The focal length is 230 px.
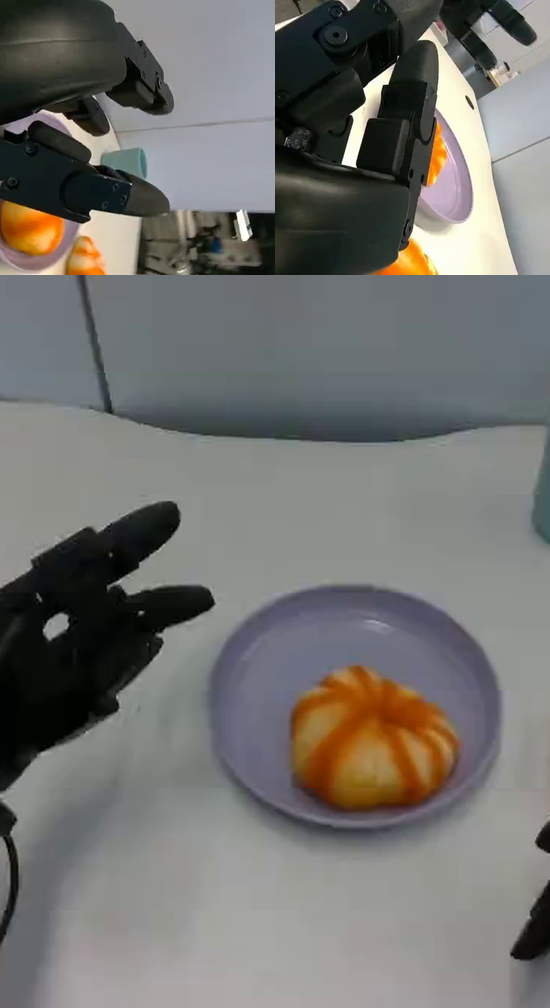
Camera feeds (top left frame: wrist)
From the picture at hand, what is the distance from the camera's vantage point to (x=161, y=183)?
28.83 inches

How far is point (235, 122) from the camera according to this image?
0.547m

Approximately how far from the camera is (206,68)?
18.74 inches

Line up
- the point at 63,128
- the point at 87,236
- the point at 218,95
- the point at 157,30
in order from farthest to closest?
the point at 218,95 → the point at 157,30 → the point at 87,236 → the point at 63,128

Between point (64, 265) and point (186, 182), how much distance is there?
455mm

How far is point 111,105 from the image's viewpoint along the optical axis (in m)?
0.578

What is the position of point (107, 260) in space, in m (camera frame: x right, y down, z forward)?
(-0.067, 0.275, 0.496)

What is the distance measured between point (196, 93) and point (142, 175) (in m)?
0.222

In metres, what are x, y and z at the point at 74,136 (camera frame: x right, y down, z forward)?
(-0.118, -0.002, 0.422)

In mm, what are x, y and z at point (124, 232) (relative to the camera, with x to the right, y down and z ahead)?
(-36, 269, 630)

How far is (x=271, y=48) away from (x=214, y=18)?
12.1 centimetres

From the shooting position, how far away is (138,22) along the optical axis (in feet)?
1.453

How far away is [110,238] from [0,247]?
0.341 meters

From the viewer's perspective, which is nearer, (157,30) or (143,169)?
(157,30)

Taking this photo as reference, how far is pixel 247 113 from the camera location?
52.6cm

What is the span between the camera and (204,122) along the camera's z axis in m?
0.563

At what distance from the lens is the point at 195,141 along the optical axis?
60.6 cm

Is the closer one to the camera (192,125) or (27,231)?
(27,231)

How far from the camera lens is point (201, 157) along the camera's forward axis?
0.635m

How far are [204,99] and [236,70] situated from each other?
9.0 cm

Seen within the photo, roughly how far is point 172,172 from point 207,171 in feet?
0.333

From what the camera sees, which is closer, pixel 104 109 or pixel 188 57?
pixel 188 57

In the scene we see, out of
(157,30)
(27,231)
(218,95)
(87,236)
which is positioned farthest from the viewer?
(218,95)
